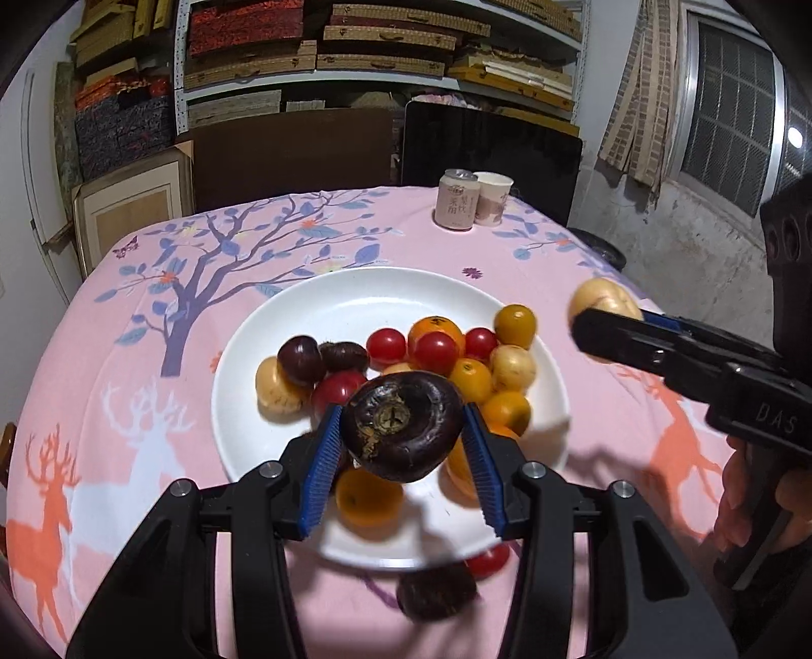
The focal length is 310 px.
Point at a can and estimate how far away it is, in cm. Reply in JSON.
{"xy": [458, 193], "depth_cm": 43.4}
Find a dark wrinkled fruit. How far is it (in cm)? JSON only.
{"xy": [401, 424], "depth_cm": 10.6}
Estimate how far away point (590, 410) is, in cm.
23.7
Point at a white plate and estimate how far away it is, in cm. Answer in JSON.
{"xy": [342, 305], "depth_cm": 28.5}
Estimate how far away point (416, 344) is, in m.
0.204
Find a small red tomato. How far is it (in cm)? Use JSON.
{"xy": [384, 344], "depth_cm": 23.5}
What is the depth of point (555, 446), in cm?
18.1
